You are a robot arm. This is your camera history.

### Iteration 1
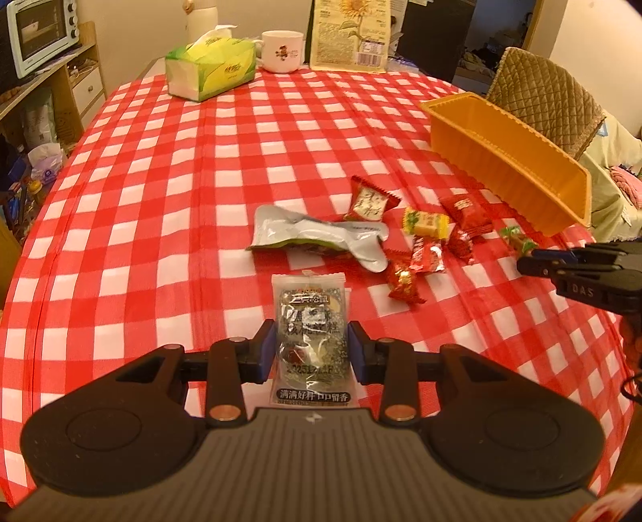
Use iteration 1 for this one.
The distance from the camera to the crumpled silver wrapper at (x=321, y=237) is 23.3cm.

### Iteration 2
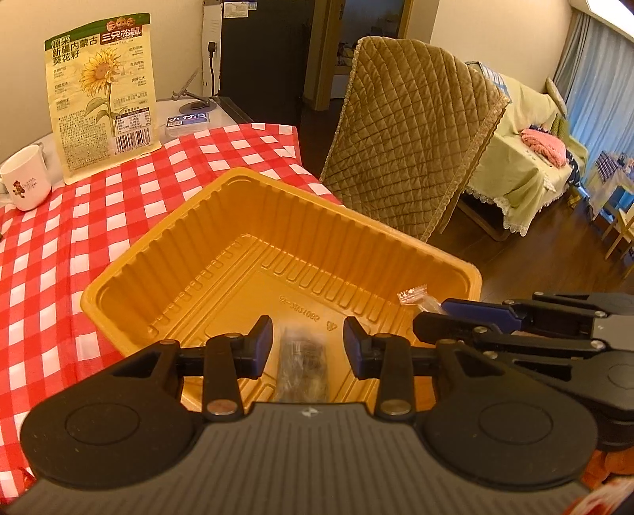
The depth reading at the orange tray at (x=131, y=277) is 21.3cm.

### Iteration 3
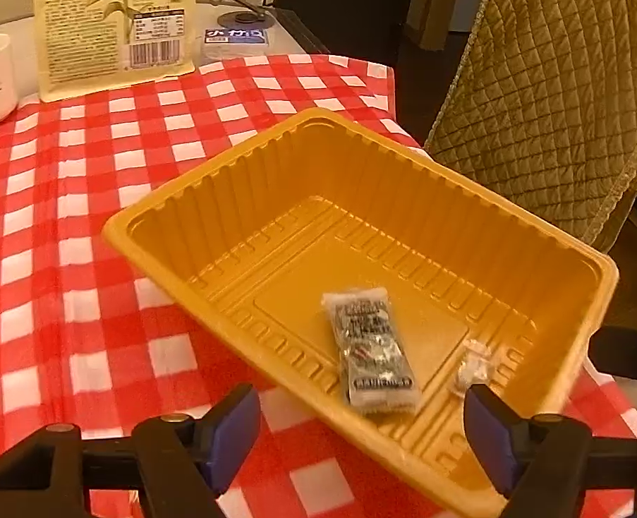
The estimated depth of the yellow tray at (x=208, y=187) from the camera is 35.3cm.
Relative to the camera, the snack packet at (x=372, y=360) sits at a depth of 30.5cm.
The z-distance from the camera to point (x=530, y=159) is 83.8cm.
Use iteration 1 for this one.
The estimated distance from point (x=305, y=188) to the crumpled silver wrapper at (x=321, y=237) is 9.0cm.
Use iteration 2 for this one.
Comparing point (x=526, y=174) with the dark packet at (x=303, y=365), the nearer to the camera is the dark packet at (x=303, y=365).
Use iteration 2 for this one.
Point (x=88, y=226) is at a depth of 30.7cm.
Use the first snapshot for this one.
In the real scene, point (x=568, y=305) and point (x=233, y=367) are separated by 35.8cm, point to point.
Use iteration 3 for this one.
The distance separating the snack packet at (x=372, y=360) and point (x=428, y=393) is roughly 4.6cm.
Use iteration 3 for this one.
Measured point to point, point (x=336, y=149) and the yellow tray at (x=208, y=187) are 11.8cm apart.
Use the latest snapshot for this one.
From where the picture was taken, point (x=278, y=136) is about 39.2cm away.
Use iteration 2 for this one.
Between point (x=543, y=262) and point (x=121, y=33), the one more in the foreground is point (x=121, y=33).
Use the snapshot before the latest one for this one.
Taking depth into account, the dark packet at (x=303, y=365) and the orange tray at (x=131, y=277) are 15.7cm apart.
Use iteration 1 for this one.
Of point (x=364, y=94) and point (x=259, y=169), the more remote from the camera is point (x=364, y=94).
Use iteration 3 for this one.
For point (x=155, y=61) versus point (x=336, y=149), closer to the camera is point (x=336, y=149).
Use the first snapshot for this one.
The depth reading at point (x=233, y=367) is 8.0cm.
